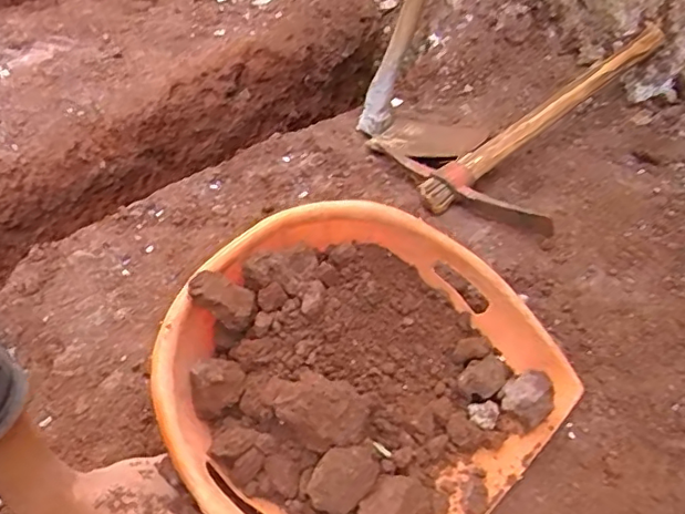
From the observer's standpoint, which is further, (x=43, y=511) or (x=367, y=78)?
(x=367, y=78)

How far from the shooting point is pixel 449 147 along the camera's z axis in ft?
4.161

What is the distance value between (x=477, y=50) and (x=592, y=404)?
1.143 meters

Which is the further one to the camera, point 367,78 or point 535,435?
point 367,78

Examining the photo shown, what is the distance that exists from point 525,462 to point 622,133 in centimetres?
81.7

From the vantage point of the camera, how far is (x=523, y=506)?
0.657m

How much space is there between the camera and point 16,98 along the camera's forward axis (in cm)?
141.2

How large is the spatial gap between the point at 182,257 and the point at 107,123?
1.635ft

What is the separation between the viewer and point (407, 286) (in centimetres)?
79.0

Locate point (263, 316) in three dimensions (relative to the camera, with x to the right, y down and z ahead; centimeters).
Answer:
(-9.0, 6.8, 71.1)

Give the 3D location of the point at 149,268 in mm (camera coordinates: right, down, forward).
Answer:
(-321, 19, 1030)

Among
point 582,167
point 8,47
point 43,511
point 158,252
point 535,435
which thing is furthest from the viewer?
point 8,47

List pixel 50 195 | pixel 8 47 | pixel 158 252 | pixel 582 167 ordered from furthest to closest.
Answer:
pixel 8 47 → pixel 50 195 → pixel 582 167 → pixel 158 252

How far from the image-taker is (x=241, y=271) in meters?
0.741

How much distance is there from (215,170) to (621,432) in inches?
34.63

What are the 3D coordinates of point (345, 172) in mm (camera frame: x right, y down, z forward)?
(7, -168, 1227)

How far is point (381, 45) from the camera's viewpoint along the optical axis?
6.030ft

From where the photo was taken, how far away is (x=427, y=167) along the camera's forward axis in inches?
45.22

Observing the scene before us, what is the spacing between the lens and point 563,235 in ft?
3.277

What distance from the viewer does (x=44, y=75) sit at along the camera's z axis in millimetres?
1471

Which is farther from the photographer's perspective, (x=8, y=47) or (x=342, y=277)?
(x=8, y=47)

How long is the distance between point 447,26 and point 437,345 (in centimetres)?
126.4

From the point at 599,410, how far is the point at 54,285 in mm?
833
